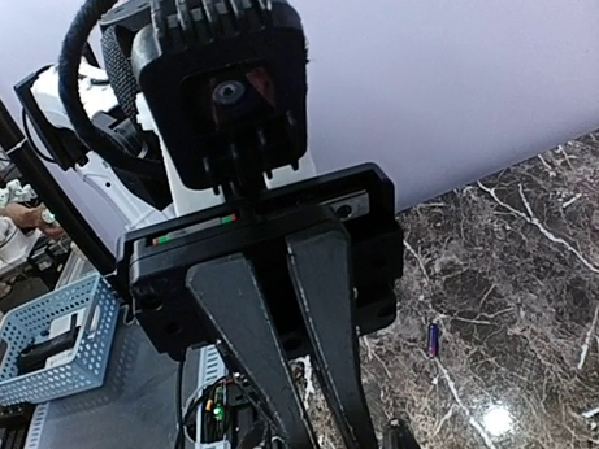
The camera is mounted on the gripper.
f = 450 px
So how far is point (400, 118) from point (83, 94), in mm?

473 mm

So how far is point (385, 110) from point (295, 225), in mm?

548 mm

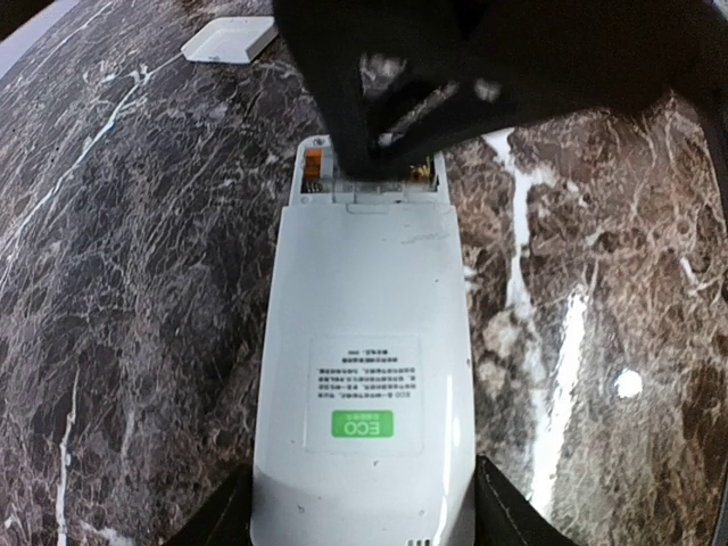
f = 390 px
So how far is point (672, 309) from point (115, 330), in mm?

208 mm

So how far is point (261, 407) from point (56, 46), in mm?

488 mm

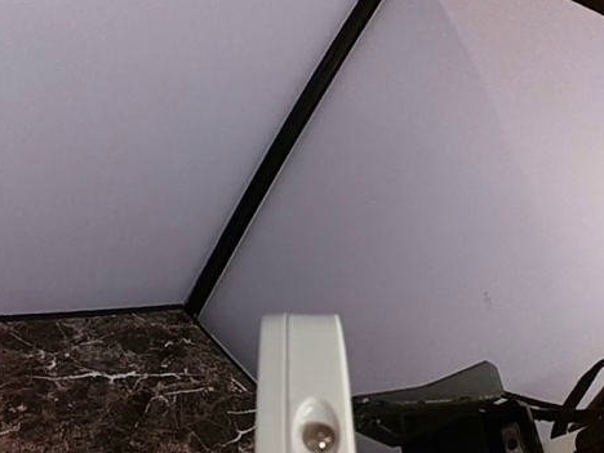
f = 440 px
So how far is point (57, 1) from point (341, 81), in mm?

577 mm

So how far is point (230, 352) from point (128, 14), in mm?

725 mm

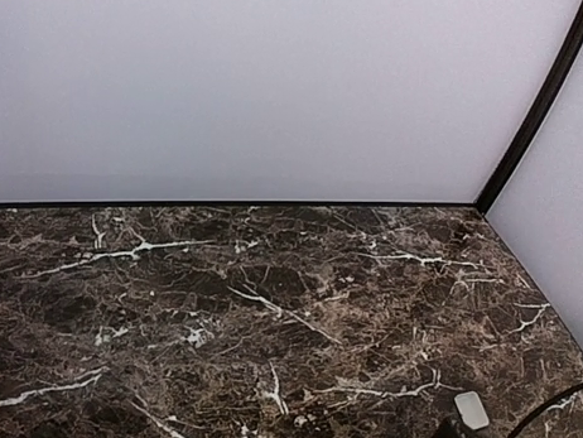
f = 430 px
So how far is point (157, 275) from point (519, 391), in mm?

573 mm

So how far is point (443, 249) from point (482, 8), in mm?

449 mm

